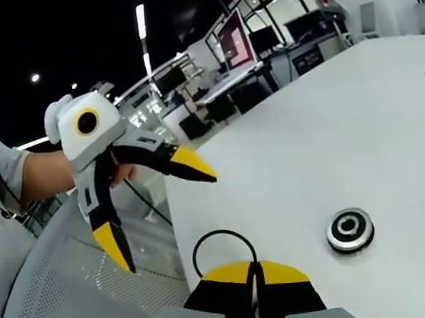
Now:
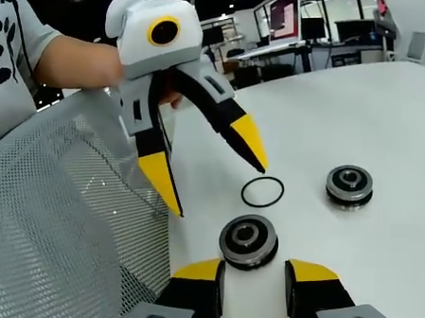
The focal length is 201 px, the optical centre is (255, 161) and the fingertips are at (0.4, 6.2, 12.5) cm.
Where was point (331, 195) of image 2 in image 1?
[334, 247]
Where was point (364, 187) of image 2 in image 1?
[365, 229]
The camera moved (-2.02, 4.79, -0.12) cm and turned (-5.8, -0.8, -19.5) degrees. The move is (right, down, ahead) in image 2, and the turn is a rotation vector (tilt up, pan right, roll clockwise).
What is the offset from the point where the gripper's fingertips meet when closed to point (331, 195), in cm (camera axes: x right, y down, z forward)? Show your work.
Match in image 1: (334, 247)
Lens distortion: too large to triangulate
Depth by eye ≈ 15.7 cm
Right of the camera ≈ 6.4 cm
Down from the camera ≈ 2.8 cm
Offset = (right, down, depth) - fingertips = (6.4, 2.8, 15.7) - (0.4, 6.2, 12.5) = (6.0, -3.4, 3.2) cm
Is that point where the fingertips would close? no
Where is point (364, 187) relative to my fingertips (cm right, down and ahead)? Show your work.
Match in image 1: (365, 229)
Lens distortion: too large to triangulate
Depth by eye ≈ 14.6 cm
Right of the camera ≈ 9.0 cm
Down from the camera ≈ 2.2 cm
Offset = (right, down, depth) - fingertips = (9.0, 2.2, 14.6) - (0.4, 6.2, 12.5) = (8.6, -4.0, 2.1) cm
Is that point where the fingertips would close? no
